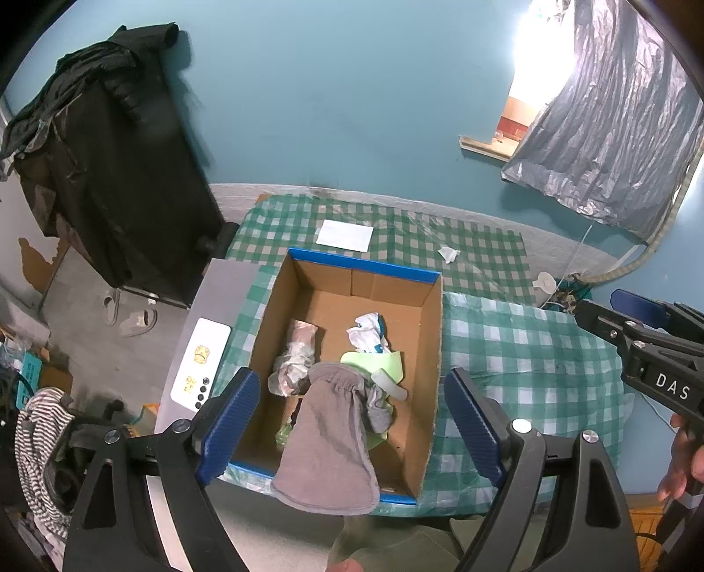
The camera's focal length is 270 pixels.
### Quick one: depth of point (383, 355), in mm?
377 mm

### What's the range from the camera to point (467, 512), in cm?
29.7 cm

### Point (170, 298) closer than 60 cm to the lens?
No

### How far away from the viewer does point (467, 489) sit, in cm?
31.8 cm

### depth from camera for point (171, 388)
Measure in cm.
37.8 cm

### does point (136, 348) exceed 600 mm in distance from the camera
Yes

